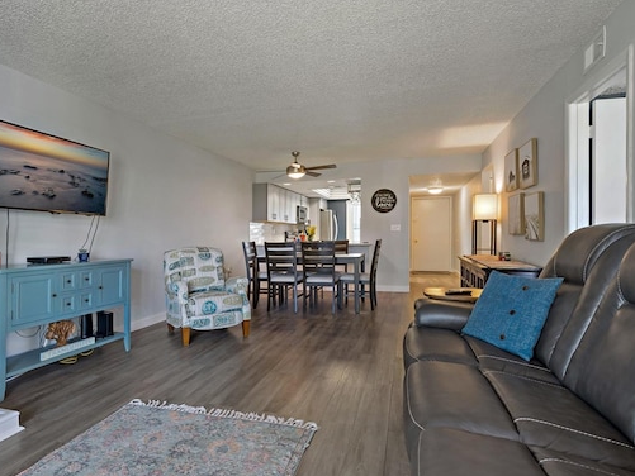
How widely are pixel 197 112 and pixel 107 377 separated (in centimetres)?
279

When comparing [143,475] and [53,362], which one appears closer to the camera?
[143,475]

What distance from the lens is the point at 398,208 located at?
286 inches

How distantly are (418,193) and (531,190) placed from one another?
641 centimetres

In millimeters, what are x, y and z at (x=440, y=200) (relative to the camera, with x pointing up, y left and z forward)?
(1012, -3297, 10809)

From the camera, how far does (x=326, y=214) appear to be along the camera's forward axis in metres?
11.5

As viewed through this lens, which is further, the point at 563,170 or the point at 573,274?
the point at 563,170

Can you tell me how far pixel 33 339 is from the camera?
3.06 metres

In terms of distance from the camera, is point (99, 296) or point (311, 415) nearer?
point (311, 415)

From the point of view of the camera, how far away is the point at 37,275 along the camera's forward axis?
2.56 metres

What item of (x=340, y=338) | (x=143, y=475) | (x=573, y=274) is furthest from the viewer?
(x=340, y=338)

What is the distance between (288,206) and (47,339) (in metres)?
6.38

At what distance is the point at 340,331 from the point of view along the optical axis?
4.26 metres

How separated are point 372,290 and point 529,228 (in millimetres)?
2265

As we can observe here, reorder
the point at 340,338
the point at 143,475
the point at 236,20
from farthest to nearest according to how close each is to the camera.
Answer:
the point at 340,338 → the point at 236,20 → the point at 143,475

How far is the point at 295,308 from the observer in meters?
5.29

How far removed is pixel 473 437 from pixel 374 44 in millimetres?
2570

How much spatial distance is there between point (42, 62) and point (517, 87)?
412cm

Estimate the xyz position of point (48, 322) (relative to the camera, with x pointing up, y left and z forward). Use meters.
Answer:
(-0.61, 1.96, 2.64)

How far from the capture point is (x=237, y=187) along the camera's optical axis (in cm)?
699

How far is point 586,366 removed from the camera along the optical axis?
1544 mm

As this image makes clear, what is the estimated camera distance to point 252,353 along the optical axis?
11.1 feet

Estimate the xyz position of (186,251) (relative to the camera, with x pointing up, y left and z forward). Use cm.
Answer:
(-14, 142, 406)
